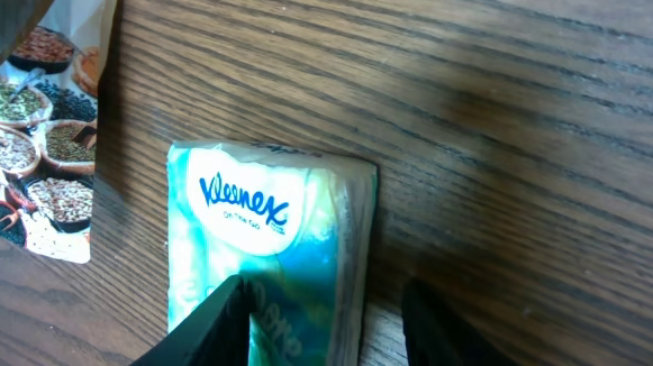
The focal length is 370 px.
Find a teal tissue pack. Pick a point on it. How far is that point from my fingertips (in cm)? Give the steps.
Where the fingertips would meet: pixel (335, 296), depth ≈ 9.5 cm
Teal tissue pack: pixel (273, 241), depth ≈ 8.6 cm
Forward = object depth - fingertip depth = 8.6 - 9.5 = -0.9 cm
Right of the fingertips ≈ -1.5 cm
Down from the fingertips ≈ -1.6 cm
Distance = √(forward² + right² + down²) = √((-0.9)² + (-1.5)² + (-1.6)²) = 2.4 cm
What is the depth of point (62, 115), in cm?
11.6
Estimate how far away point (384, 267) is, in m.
0.10
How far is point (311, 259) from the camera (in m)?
0.08
